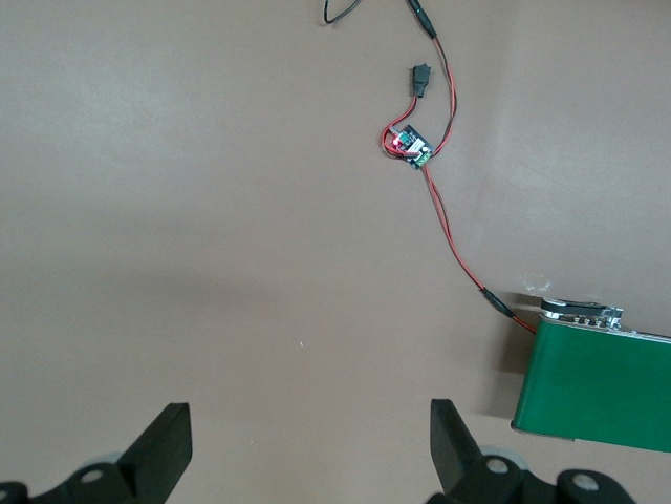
[INFO] depth at point (572, 486) (cm): 9.5
[INFO] point (572, 486)–point (622, 407) distance (cm): 54.8
[INFO] point (269, 422) camera depth (cm): 59.5
[INFO] real distance point (429, 95) to point (269, 422) (cm): 50.7
